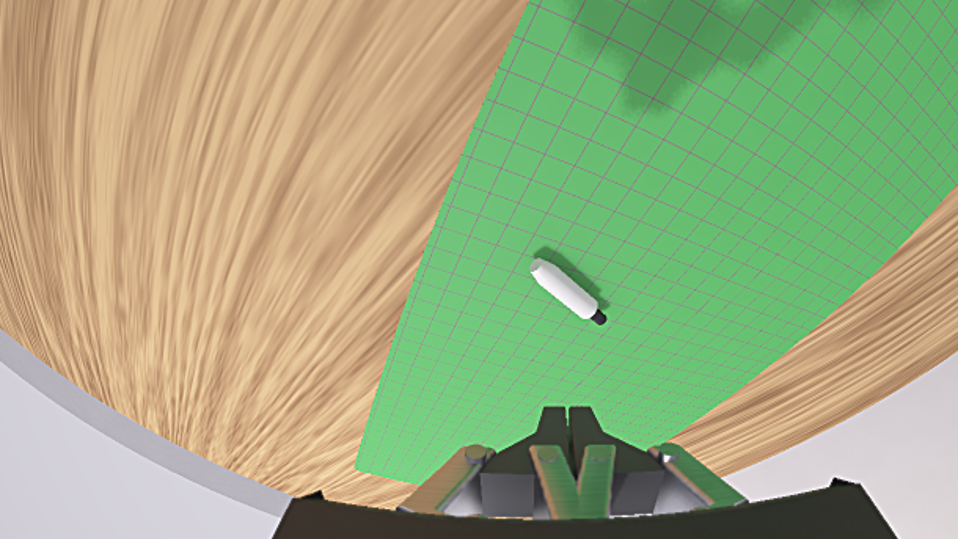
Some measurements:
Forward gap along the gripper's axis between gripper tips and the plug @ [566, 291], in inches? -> 3.0 in forward.
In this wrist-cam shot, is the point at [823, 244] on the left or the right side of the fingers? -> Hmm, right.
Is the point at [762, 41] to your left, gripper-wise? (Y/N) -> N
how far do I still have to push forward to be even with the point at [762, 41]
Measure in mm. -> 44 mm along the approach axis.
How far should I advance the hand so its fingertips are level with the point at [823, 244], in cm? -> Roughly 7.8 cm.
